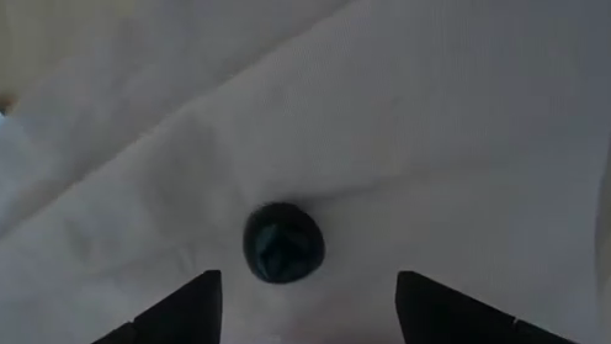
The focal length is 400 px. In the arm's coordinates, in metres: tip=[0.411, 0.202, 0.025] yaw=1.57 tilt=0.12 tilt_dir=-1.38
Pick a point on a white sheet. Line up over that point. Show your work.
White sheet: at (434, 144)
Spot straight below the gripper: (313, 264)
Error right in the image ≈ 0.033 m
Error up in the image ≈ 0.037 m
Image right, in the arm's axes = (cos(yaw), sin(yaw)) = (cos(1.57), sin(1.57)) = (0.001, 1.000)
Image up, in the arm's axes = (-sin(yaw), cos(yaw)) = (-1.000, 0.001)
Move = error right × image right + error up × image up = 0.033 × (0.001, 1.000) + 0.037 × (-1.000, 0.001) = (-0.037, 0.033) m
Goal = tip + move = (0.411, 0.202) + (-0.037, 0.033) = (0.374, 0.235) m
Distance to move = √((-0.037)² + 0.033²) = 0.050 m
Lined up before the move (within 0.02 m)? 0.050 ≥ 0.02, so no
